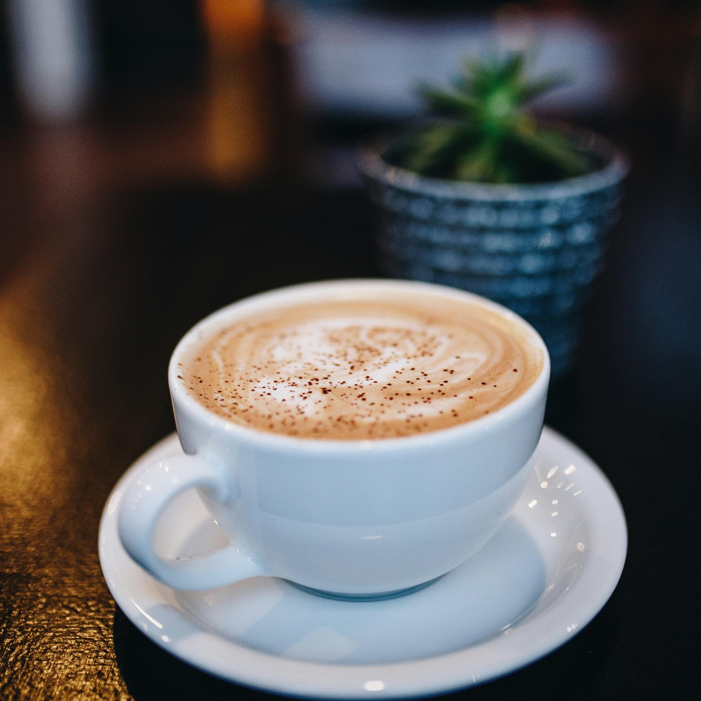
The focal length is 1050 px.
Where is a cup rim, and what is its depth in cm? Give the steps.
Position in the image: (353, 443)
Endpoints: (168, 373), (549, 370)
Apparent size = sqrt((549 - 168)^2 + (373 - 370)^2) = 381 px
True size: about 10.1 cm
Depth = focal length * true size / apparent size = 1050 * 10.1 / 381 = 27.8 cm
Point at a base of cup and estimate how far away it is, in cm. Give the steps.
Position in the image: (364, 596)
Endpoints: (293, 586), (441, 575)
Apparent size = sqrt((441 - 293)^2 + (586 - 575)^2) = 148 px
True size: about 4.1 cm
Depth = focal length * true size / apparent size = 1050 * 4.1 / 148 = 29.1 cm
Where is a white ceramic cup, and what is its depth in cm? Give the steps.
Position in the image: (336, 483)
Endpoints: (122, 507), (532, 458)
Apparent size = sqrt((532 - 122)^2 + (507 - 458)^2) = 413 px
True size: about 10.6 cm
Depth = focal length * true size / apparent size = 1050 * 10.6 / 413 = 26.9 cm
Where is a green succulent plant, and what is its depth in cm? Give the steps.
Position in the image: (491, 129)
Endpoints: (390, 146), (596, 165)
Apparent size = sqrt((596 - 390)^2 + (165 - 146)^2) = 207 px
True size: about 8.3 cm
Depth = focal length * true size / apparent size = 1050 * 8.3 / 207 = 42.1 cm
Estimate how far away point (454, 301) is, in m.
0.347
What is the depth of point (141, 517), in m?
0.261
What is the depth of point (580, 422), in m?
0.374
